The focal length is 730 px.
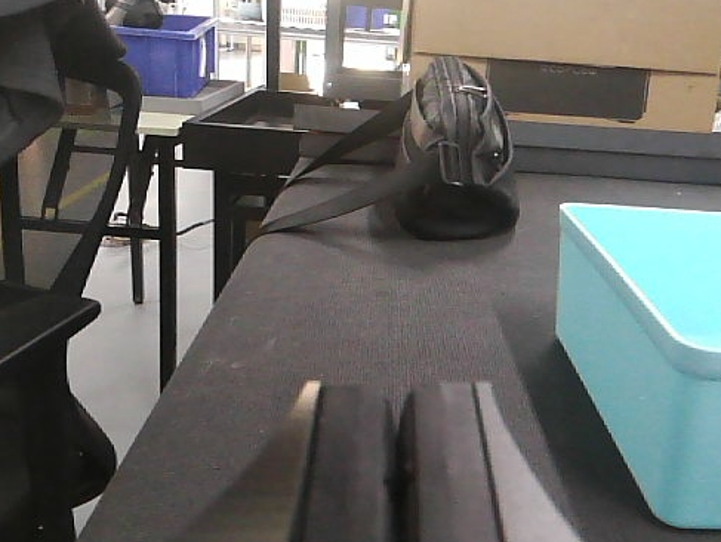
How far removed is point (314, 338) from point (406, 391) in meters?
0.123

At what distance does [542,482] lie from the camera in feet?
1.242

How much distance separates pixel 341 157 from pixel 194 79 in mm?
796

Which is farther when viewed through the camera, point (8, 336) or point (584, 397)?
point (8, 336)

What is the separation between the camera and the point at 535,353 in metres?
0.528

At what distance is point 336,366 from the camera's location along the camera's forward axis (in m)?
0.499

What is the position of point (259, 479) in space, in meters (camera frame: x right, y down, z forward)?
(-0.012, 0.025, 0.089)

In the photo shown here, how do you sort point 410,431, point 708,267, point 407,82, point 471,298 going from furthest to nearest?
1. point 407,82
2. point 471,298
3. point 708,267
4. point 410,431

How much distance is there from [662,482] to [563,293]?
0.197 meters

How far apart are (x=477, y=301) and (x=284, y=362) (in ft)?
0.632

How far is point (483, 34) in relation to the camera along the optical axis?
1048 millimetres

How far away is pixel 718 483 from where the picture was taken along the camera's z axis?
13.49 inches

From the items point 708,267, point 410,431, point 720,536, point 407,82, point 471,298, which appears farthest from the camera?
point 407,82

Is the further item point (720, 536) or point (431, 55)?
point (431, 55)

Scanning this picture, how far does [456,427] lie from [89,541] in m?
0.289

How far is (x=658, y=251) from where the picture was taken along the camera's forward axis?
53.2 cm

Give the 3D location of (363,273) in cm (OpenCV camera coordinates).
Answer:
(0.3, 0.2, 67.0)

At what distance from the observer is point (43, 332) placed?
2.619 ft

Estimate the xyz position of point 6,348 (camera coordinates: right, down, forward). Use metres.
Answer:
(-0.357, 0.078, 0.763)

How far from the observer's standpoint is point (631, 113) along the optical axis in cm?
108.2

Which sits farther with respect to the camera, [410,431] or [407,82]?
[407,82]

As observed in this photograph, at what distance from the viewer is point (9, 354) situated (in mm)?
755

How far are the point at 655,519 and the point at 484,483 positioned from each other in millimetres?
325
